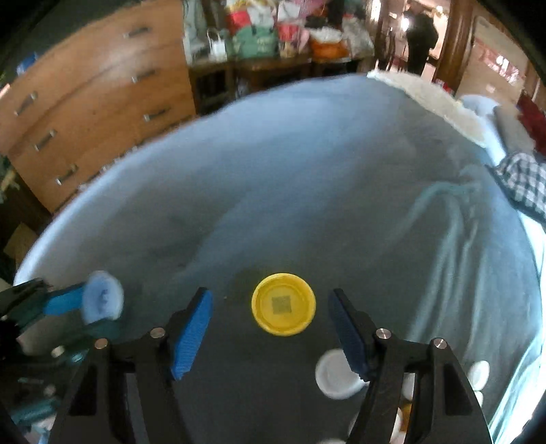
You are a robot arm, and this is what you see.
**Question:** what is distance of pixel (239, 191) to the camera
Roughly is fine.
**Answer:** 18 centimeters

**Question:** Kindly provide the distance between the yellow cap seen at (283, 303) and pixel (303, 150). Roughly is fine.
**Answer:** 16 centimeters

**Question:** As seen in the photo, which lies farther from the camera: the yellow cap seen at (283, 303) or the white cap seen at (332, 374)?
**Answer:** the yellow cap

**Question:** Tell me the distance from the camera to pixel (303, 150). Roughly is fine.
**Answer:** 21 centimeters

**Question:** What is the direct line distance between pixel (250, 88) and pixel (357, 93)? Roughly is fine.
**Answer:** 66 centimeters

**Question:** Tell me by how much pixel (357, 93) is farther from the camera than pixel (97, 232). Roughly is fine.
**Answer:** 16 centimeters

